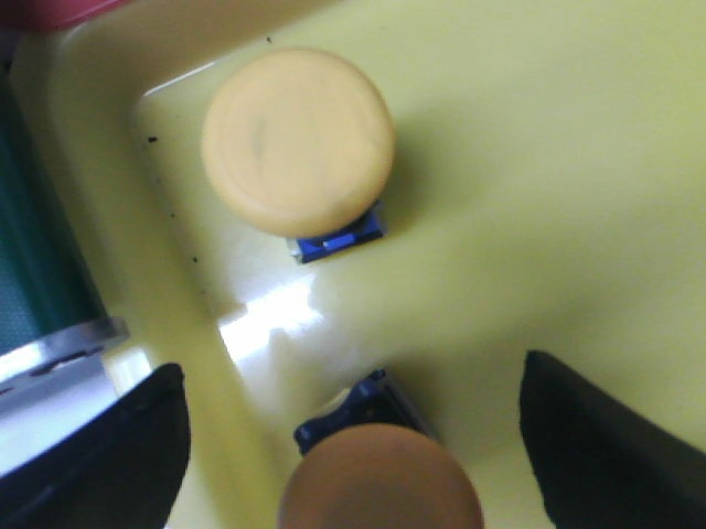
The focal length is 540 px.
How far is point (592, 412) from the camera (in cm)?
8.8
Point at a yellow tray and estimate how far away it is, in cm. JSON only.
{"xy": [545, 197], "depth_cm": 17.9}
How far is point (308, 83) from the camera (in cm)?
10.1
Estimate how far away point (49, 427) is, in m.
0.175
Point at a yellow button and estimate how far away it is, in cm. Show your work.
Position in the image: (298, 146)
Edge pixels: (232, 76), (366, 209)
Size in the image = sqrt((366 - 232)^2 + (209 - 76)^2) = 189 px
Real size: about 3.5 cm
Distance = focal length * real size / size in the image = 540 * 3.5 / 189 = 10.0 cm
